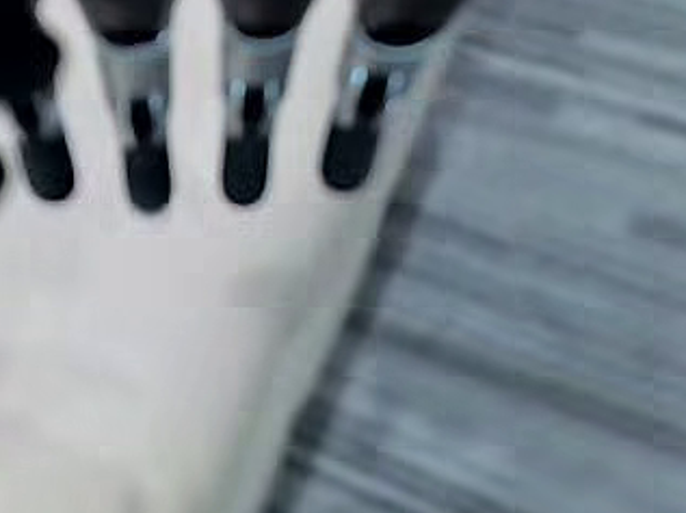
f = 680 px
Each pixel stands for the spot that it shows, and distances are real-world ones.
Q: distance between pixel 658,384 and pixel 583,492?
Roughly 11.7 centimeters.
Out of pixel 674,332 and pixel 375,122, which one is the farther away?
I think pixel 674,332.
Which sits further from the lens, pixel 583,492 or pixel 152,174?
Pixel 583,492 is further away.
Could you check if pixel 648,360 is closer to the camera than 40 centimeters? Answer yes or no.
No
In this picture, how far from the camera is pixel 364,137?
Maybe 14.4 centimeters.
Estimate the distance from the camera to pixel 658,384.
About 64.8 centimeters from the camera.
